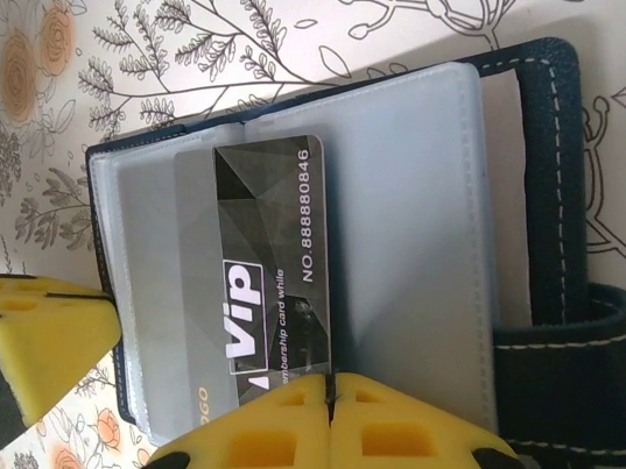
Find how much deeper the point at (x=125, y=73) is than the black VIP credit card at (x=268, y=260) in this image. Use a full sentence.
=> Measured from the camera, the point at (x=125, y=73) sits behind the black VIP credit card at (x=268, y=260) by 5.5 cm.
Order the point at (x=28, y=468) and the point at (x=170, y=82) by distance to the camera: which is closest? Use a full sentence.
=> Looking at the point at (x=28, y=468) and the point at (x=170, y=82), what sits nearer the lens is the point at (x=170, y=82).
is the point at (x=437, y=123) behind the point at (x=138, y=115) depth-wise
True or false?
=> false
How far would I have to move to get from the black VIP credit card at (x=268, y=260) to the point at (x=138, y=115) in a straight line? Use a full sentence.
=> Measured point to point, the black VIP credit card at (x=268, y=260) and the point at (x=138, y=115) are 8.6 cm apart.
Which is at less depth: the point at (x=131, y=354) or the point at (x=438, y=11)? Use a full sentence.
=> Of the two, the point at (x=131, y=354) and the point at (x=438, y=11), the one nearest the camera is the point at (x=438, y=11).
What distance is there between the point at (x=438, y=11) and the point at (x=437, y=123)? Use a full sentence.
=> The vector from the point at (x=438, y=11) to the point at (x=437, y=123) has a length of 2.8 cm.
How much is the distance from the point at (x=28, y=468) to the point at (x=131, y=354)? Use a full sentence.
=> Taking depth into account, the point at (x=28, y=468) and the point at (x=131, y=354) are 16.2 cm apart.
